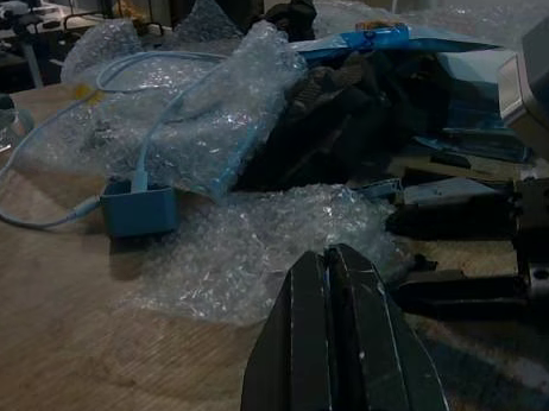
<question>The point at (56, 337) to the point at (200, 347), how far in centimeters? Roughly is fine.</question>
<answer>7</answer>
<question>Does the point at (56, 337) lie beyond 37 cm of the camera?</question>
<answer>No.</answer>
<question>Guess how far the point at (315, 380) is from the lens. Report lengths in centimeters. Roughly is fine.</question>
<answer>7</answer>
<question>Would the point at (380, 322) be farther from the viewpoint than the point at (200, 347)?</question>
<answer>No.</answer>
<question>The point at (187, 265) — depth in centimeters? Roughly is fine.</question>
<answer>28</answer>
<question>Camera distance of the point at (279, 140) in centimeters? Roughly is fine.</question>
<answer>32</answer>
